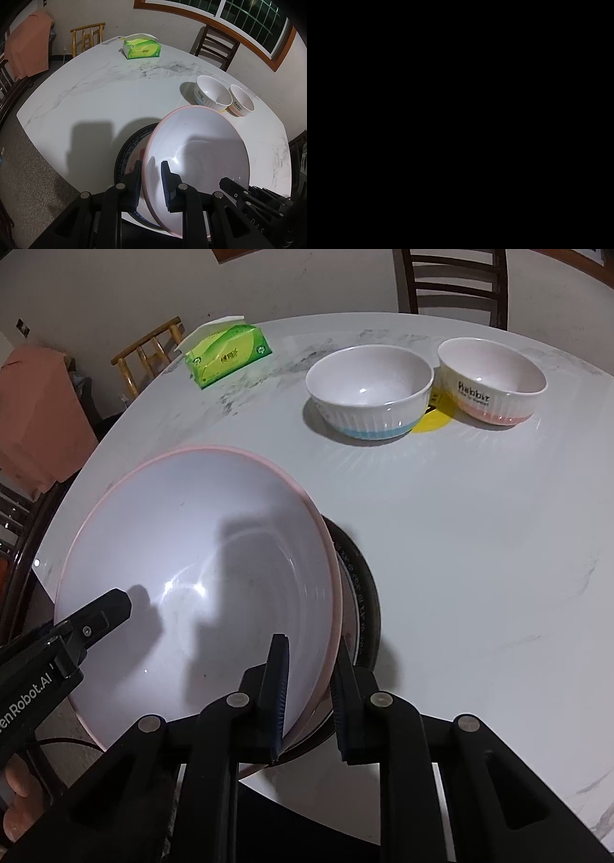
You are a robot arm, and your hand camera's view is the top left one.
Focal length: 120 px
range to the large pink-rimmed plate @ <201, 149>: 17.0 cm
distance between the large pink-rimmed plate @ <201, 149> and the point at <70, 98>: 33.8 cm
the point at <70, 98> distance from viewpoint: 26.1 cm
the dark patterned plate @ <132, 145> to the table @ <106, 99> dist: 15.8 cm
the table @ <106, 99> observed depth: 27.2 cm
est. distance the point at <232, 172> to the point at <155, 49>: 46.3 cm
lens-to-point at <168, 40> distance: 87.2 cm
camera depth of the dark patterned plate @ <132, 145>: 18.9 cm
